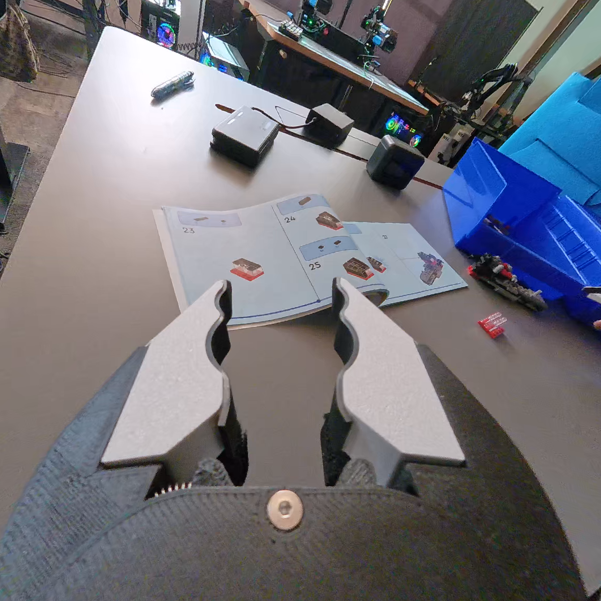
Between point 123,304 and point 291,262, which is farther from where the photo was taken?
point 291,262

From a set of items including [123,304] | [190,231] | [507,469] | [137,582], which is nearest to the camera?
[137,582]

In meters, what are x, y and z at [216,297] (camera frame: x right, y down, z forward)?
(-0.035, -0.001, 0.116)

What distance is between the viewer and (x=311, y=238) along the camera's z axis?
0.881 feet

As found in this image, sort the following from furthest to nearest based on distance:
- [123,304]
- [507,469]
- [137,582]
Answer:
1. [123,304]
2. [507,469]
3. [137,582]

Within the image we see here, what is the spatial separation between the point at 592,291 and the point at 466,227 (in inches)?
6.73

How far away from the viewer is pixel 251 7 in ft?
6.485

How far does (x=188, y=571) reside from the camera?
1.60 inches

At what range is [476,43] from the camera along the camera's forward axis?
12.259ft

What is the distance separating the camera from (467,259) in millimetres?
473

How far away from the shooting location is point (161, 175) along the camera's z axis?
0.895ft

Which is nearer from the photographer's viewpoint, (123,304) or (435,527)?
(435,527)

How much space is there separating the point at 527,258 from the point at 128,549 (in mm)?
548

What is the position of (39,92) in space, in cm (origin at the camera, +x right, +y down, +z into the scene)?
(-152.5, -120.5, 165.8)

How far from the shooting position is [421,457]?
6.3 centimetres

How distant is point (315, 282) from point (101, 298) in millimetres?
153

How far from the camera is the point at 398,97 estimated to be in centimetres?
205.8

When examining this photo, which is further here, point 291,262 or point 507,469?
point 291,262

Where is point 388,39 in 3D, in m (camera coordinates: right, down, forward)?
(0.595, -1.806, 2.154)

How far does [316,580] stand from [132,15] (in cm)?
382.1

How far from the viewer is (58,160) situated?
0.227 m

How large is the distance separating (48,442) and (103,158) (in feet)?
0.780

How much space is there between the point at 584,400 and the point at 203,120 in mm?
571
